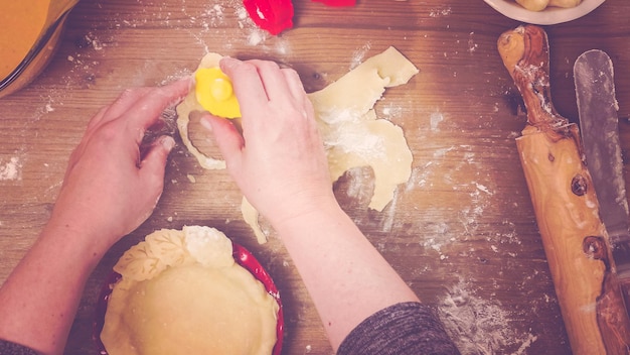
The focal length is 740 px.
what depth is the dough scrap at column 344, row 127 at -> 725 mm
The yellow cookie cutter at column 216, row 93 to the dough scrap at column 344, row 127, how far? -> 130 mm
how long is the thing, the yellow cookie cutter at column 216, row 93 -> 56 mm
